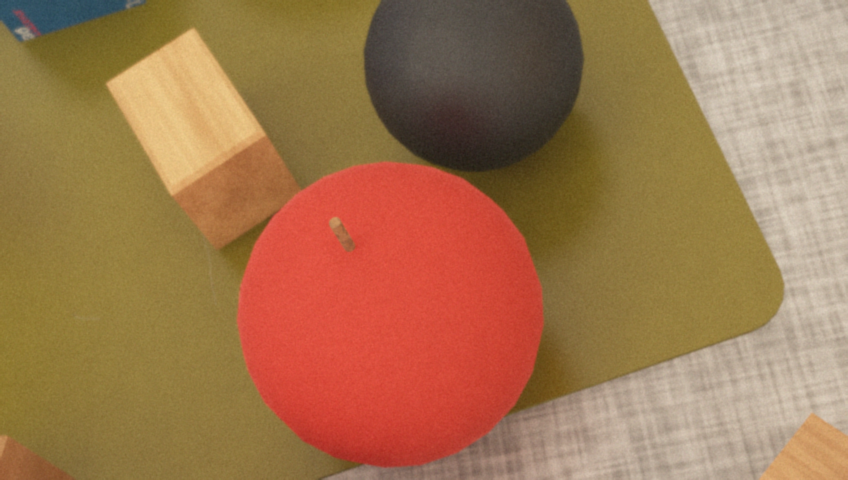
Is the block at pixel (203, 140) less than 40cm out from the lens? Return JSON. Answer: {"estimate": true}
I'd like the distance from the camera to the ball at pixel (473, 77). Use cm. Return JSON. Answer: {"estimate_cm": 28.0}
What is the depth value of the spot at (232, 219)? Use cm. Return JSON. Answer: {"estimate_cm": 32.5}
Tell me: the spot at (583, 306) or the spot at (502, 299), which is nearer the camera? Return JSON. Answer: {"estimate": "spot at (502, 299)"}
Need depth of the spot at (76, 251) from the camera. Use cm. Return JSON. Answer: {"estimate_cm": 34.5}
